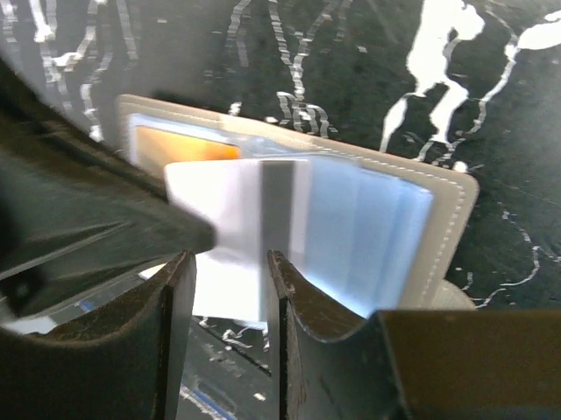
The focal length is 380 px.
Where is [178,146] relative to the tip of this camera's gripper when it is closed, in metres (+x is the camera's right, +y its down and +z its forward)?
(-0.027, -0.049, 0.028)

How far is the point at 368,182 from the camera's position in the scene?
14.3cm

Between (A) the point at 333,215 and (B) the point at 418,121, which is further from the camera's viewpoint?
(A) the point at 333,215

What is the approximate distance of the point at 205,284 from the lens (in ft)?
0.56

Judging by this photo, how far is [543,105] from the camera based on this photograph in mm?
114

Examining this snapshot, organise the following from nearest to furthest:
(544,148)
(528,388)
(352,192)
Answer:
(528,388), (544,148), (352,192)

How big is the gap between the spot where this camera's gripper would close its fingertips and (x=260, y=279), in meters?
0.02

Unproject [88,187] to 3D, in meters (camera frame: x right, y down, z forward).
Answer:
(-0.062, -0.007, 0.117)

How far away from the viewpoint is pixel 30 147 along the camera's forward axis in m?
0.10

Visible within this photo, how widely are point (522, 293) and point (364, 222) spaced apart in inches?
2.24

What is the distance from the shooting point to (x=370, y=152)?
141 millimetres

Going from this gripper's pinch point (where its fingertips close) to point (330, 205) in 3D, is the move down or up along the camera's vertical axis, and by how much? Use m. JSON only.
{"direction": "up", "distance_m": 0.021}

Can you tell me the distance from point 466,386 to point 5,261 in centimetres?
13.7

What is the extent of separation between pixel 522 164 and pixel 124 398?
0.12 meters

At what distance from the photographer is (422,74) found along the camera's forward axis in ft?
0.41

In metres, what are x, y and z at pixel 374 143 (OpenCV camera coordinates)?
(0.033, -0.024, 0.140)

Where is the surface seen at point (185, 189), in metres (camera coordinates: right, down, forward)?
(-0.037, -0.008, 0.144)

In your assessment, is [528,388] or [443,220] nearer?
[528,388]

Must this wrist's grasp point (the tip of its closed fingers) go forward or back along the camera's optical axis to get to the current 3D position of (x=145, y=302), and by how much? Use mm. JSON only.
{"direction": "back", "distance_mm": 60}

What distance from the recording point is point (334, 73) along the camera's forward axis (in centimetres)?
13.8

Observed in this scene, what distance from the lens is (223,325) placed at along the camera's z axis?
22.2 cm

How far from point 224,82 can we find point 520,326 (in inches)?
5.84

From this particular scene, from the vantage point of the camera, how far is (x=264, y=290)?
16.4 centimetres

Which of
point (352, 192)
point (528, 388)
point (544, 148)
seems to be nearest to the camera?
point (528, 388)

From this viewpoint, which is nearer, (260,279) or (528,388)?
(528,388)

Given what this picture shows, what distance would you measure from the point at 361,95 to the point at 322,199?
41mm

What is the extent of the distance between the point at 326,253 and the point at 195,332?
0.13 metres
